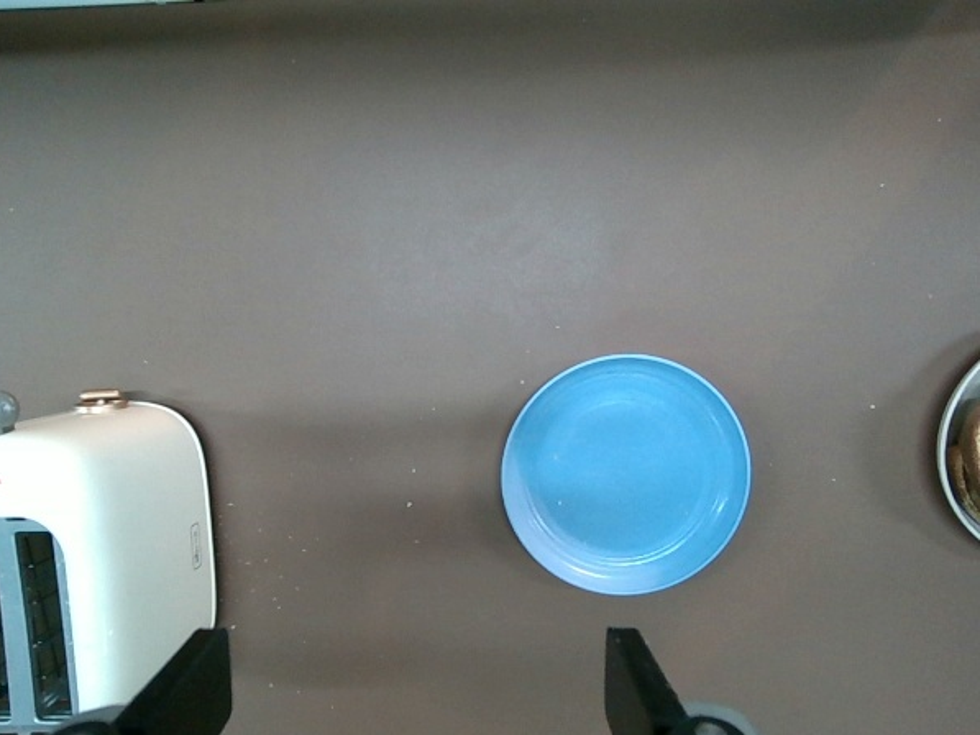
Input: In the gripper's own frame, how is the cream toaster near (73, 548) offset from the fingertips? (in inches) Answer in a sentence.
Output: Move the gripper 9.2 in to the left, 2.0 in down and 8.9 in forward.
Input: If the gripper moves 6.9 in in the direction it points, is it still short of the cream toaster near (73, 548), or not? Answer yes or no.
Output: Yes
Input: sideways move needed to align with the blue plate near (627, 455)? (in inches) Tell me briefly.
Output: 5.8 in to the right, roughly.
